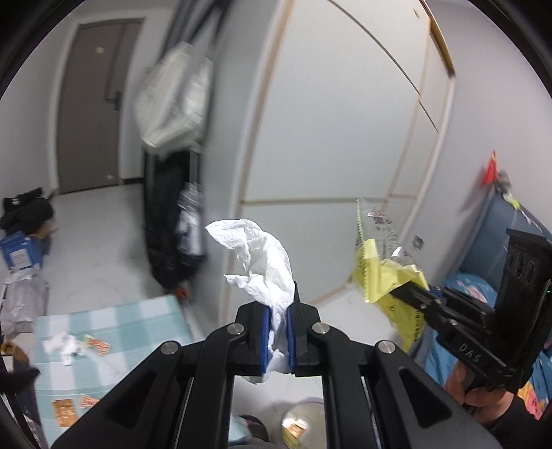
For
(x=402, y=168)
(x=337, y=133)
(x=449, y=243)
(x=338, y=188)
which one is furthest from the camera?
(x=449, y=243)

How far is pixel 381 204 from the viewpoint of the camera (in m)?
0.882

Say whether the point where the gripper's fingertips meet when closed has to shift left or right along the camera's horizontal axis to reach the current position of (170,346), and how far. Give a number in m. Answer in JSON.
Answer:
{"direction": "left", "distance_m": 0.039}

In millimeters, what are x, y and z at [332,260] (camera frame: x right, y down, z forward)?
(231, 101, 846)

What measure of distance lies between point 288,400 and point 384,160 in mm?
1002

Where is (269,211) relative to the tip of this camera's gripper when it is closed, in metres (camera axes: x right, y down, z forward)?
(-0.012, -0.091, 0.353)

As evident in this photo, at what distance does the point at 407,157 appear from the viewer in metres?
0.823

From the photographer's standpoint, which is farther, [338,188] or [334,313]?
[334,313]

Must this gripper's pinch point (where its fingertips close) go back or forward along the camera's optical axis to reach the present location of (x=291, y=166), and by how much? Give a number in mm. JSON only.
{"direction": "forward", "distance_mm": 317}

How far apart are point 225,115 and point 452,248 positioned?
169.7 centimetres

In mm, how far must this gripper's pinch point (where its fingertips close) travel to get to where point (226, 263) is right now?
383

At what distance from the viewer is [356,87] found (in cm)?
41.7

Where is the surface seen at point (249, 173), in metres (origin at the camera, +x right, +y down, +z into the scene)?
(-0.051, -0.121, 0.404)

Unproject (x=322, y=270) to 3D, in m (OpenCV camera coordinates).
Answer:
(0.189, 0.139, 0.835)

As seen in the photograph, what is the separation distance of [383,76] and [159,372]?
0.756 metres

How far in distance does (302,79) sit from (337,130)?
0.564 feet

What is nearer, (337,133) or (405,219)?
(337,133)

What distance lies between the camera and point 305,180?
497 mm

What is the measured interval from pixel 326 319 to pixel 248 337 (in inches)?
43.41

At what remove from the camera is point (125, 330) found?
0.342m

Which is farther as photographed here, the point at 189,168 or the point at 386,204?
the point at 386,204

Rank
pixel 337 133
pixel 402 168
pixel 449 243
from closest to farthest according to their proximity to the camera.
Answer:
pixel 337 133 → pixel 402 168 → pixel 449 243

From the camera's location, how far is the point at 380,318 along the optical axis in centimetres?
115.0

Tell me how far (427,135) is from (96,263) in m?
2.080

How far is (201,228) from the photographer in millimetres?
542

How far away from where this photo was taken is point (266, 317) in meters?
0.090

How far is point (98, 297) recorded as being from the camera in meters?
0.766
